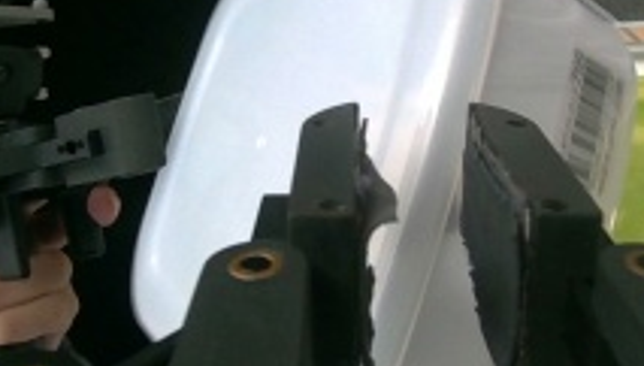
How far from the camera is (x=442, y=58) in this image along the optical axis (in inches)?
4.10

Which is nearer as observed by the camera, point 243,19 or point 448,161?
point 448,161

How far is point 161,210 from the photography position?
0.200 m

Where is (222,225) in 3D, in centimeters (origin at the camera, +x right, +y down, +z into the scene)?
(-2.5, 1.1, 17.3)

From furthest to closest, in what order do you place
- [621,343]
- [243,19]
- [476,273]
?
[243,19], [476,273], [621,343]

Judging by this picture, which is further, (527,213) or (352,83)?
(352,83)

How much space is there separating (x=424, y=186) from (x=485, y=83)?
23mm

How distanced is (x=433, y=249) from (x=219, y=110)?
0.342ft

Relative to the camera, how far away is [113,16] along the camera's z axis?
1.179 metres

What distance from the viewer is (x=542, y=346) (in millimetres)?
76

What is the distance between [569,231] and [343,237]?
0.025 m

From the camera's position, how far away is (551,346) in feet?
0.250

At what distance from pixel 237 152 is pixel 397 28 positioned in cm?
7.2

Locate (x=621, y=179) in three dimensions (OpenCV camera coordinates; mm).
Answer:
(70, -1, 150)

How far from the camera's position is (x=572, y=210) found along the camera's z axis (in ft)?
0.237

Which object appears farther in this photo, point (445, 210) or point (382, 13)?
point (382, 13)

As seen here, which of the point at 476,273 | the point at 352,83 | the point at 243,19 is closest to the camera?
the point at 476,273

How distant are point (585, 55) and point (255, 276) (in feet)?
0.333

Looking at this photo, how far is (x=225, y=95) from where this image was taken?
0.628 feet

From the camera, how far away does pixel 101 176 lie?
206 mm

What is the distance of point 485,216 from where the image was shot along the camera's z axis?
0.087 metres

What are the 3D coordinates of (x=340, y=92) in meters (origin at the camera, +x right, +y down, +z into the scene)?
(0.004, -0.019, 0.139)

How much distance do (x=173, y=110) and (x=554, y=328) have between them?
0.159 meters
